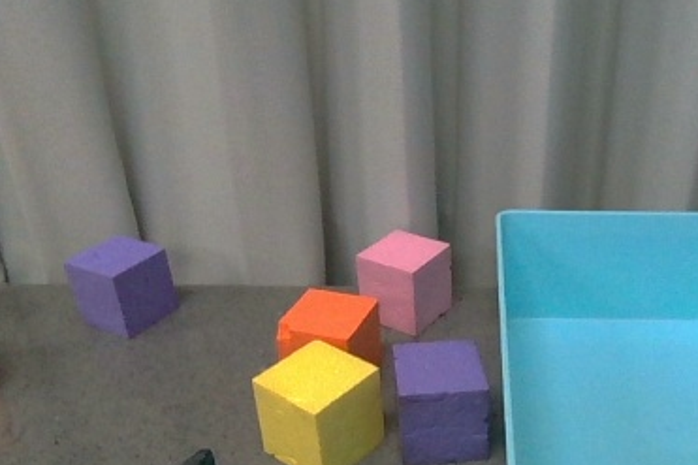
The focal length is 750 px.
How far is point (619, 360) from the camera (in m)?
0.609
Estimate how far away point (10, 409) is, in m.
0.561
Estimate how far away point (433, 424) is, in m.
0.488
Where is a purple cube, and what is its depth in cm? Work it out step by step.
Pixel: (121, 279)
Edge pixels: (80, 306), (169, 265)
Apparent size = √((169 - 80)² + (306 - 265)²) = 98 px
Real size ≈ 8.4 cm
Depth = focal length × real size / apparent size = 750 × 8.4 / 98 = 64.3 cm
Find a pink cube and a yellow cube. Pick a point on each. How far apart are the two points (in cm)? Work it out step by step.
Pink cube: pixel (405, 266), depth ≈ 63.2 cm
Yellow cube: pixel (318, 398), depth ≈ 47.1 cm
Difference in the image plane ≈ 10.1 cm
Depth difference = 63.2 - 47.1 = 16.1 cm
Straight-line distance = √(difference in the image plane² + depth difference²) = √(10.1² + 16.1²) = 19.0 cm
